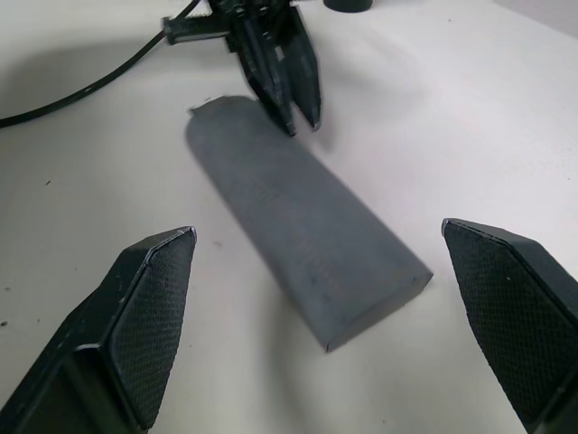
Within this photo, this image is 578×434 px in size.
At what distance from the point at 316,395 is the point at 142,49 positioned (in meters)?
0.310

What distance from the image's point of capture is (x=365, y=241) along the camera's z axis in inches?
6.39

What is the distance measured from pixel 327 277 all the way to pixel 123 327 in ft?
0.333

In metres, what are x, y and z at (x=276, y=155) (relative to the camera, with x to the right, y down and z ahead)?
(-0.005, -0.032, 0.198)

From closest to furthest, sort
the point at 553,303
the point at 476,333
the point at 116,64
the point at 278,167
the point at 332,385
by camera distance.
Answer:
1. the point at 553,303
2. the point at 476,333
3. the point at 332,385
4. the point at 278,167
5. the point at 116,64

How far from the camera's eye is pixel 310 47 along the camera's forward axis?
22.0cm

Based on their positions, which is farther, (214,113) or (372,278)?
(214,113)

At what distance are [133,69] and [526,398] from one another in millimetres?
331

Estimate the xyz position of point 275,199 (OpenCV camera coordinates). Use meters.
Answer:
(-0.005, -0.007, 0.179)

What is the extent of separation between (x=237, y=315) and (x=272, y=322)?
0.055 feet

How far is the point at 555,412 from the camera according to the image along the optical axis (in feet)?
0.199

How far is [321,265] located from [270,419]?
2.51 inches

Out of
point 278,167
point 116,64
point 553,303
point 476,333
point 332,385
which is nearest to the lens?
point 553,303

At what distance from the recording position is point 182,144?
0.243 m

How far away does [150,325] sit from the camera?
6.9 centimetres

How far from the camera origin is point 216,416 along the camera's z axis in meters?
0.135

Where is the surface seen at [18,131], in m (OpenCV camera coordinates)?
(-0.186, -0.057, 0.244)

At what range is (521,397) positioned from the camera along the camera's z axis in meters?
0.068

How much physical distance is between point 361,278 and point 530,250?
0.269 feet

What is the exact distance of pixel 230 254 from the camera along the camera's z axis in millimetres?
189

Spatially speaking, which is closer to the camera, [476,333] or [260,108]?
[476,333]

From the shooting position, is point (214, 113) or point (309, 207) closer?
point (309, 207)

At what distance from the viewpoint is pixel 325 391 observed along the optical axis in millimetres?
144
